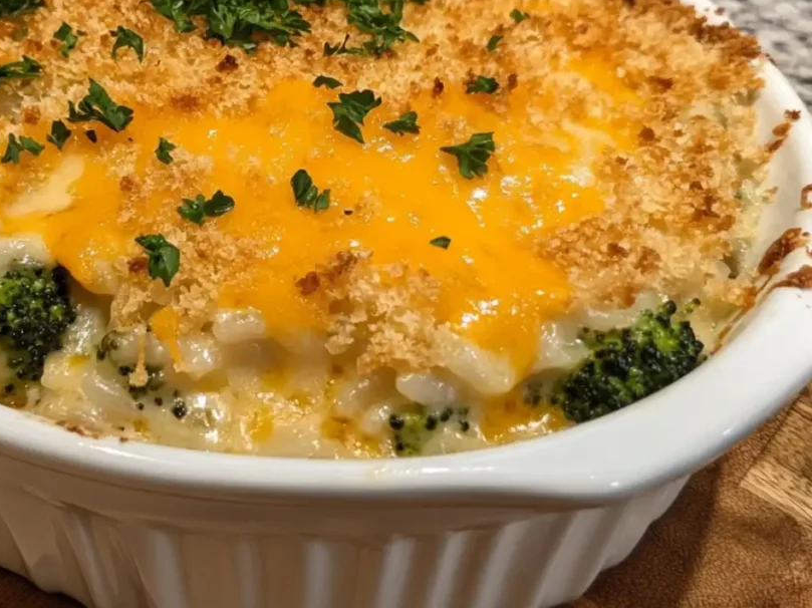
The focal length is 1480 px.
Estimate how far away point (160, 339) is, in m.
0.260
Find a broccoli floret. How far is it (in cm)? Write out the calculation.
Position in the image: (629, 363)
Endpoints: (558, 405), (696, 304)
Size in the image = √((696 − 558)² + (405 − 304)²) = 171 px
Physical size ≈ 3.0 cm
Depth = focal length × physical size ÷ size in the image = 1480 × 3.0 ÷ 171 = 26.0 cm
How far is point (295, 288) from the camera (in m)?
0.256
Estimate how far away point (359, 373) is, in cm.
25.9
